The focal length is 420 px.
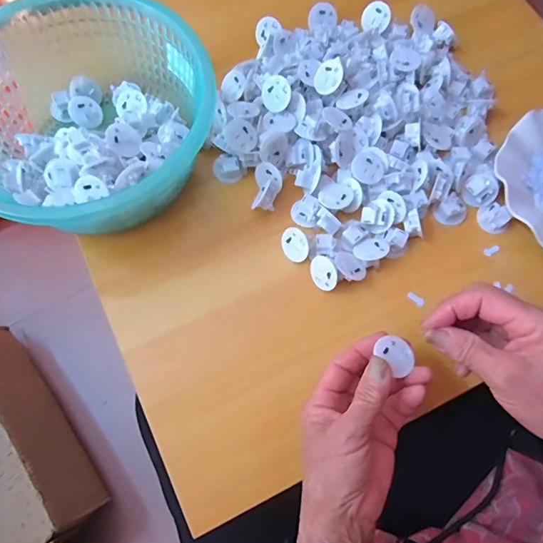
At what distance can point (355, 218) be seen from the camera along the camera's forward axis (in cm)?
42.6

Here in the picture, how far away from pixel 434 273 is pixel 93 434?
2.384 feet

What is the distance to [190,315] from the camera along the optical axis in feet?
1.297

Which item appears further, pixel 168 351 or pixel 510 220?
pixel 510 220

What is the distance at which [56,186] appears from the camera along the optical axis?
37.8cm

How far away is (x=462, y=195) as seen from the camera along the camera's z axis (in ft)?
1.435

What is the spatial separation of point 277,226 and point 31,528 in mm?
748

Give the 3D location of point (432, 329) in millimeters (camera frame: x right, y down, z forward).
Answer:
(116, 43, 302)

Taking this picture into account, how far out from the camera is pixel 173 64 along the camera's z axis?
0.439 metres

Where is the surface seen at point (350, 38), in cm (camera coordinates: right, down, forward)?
(9.0, -26.1, 50.0)

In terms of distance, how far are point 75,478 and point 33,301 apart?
15.36 inches

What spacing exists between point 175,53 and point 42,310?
674mm

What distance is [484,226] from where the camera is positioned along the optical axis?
1.405ft

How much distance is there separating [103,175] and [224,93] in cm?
17.3

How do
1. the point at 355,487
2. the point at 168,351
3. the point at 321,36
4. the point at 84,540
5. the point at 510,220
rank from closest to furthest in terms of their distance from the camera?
the point at 355,487, the point at 168,351, the point at 510,220, the point at 321,36, the point at 84,540

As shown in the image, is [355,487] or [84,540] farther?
[84,540]

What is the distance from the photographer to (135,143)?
0.406 m

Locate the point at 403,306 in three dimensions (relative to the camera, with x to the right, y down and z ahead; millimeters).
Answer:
(125, 35, 397)

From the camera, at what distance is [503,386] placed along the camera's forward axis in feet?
0.874

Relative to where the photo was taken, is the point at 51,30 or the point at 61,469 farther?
the point at 61,469

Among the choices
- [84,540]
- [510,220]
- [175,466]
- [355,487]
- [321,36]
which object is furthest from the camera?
[84,540]

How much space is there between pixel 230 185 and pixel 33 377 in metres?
0.636

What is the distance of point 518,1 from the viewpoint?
54.3 cm
